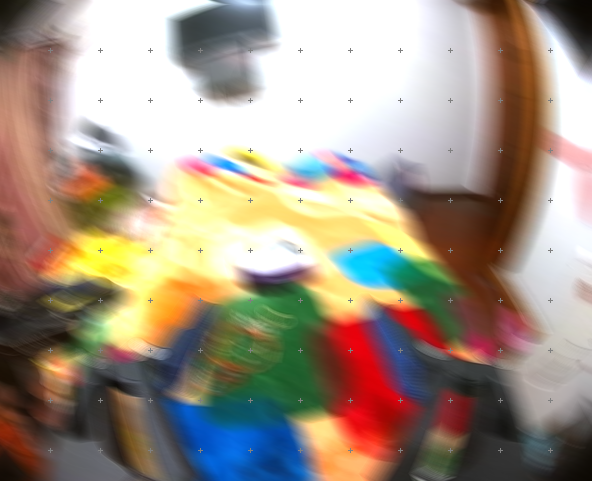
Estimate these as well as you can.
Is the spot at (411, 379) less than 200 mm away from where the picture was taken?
yes
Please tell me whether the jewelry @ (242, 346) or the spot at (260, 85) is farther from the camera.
the spot at (260, 85)
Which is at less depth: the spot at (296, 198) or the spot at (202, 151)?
the spot at (296, 198)
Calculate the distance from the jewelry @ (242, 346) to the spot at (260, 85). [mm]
1544 mm
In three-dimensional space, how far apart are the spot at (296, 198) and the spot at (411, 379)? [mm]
485 mm
